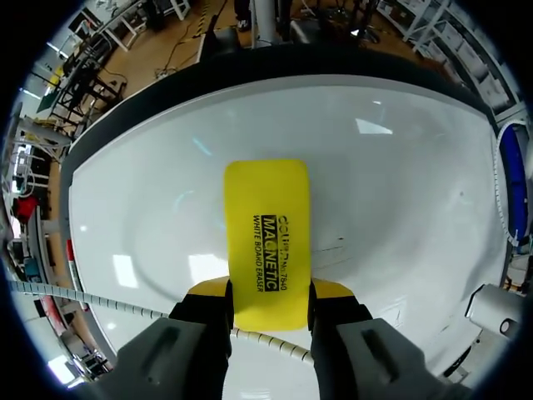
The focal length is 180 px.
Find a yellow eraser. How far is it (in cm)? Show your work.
Position in the image: (265, 192)
Endpoints: (228, 246), (309, 244)
Size in pixels = √((309 - 228)² + (246 - 244)²) = 81 px
True size ≈ 4.3 cm
Depth = focal length · true size / size in pixels = 180 · 4.3 / 81 = 9.6 cm
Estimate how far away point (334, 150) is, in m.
0.12
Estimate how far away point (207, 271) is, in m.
0.13
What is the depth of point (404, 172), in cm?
11.8
